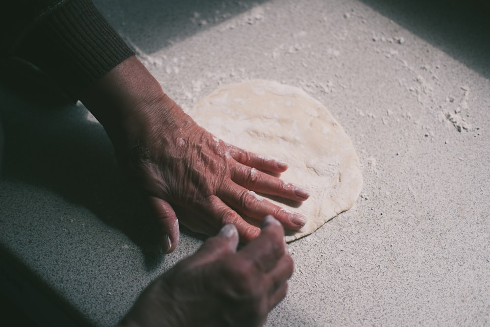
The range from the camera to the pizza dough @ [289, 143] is 0.44 m.
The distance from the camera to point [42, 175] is 0.44 m.
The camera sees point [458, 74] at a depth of 0.52 m.
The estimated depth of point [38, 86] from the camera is 0.49 m.
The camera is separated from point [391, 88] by 0.51 m.
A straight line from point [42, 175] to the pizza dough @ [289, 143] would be 0.25 m long.
